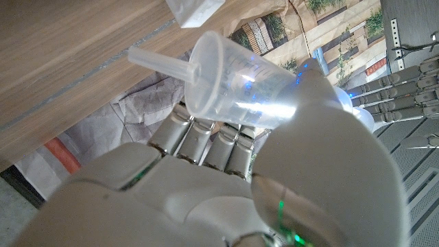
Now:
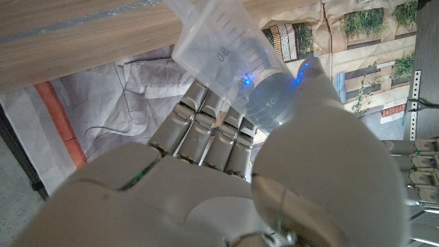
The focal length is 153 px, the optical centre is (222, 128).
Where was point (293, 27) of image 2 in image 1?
[263, 20]
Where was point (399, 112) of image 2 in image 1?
[382, 66]
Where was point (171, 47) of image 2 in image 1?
[156, 73]
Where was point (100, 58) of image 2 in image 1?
[97, 103]
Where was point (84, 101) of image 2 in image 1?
[92, 145]
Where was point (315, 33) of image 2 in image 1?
[284, 19]
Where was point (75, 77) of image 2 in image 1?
[78, 126]
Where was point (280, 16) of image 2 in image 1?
[249, 14]
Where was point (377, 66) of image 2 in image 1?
[350, 31]
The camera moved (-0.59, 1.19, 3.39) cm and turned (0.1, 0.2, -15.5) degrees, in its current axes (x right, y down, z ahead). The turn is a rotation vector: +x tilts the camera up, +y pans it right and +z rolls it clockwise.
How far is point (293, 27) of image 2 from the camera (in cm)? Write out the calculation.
In image 1: (263, 20)
Lens distortion: small, but non-square pixels can throw off triangulation
Estimated depth ≈ 56.1 cm
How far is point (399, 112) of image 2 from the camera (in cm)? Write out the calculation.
In image 1: (382, 66)
Lens distortion: small
Corrected for the turn = (382, 66) rotated by (-0.1, -0.2, 15.5) degrees = (391, 111)
Parallax in x = 391 − 399 = -8 px, too small to triangulate
Estimated depth ≈ 76.1 cm
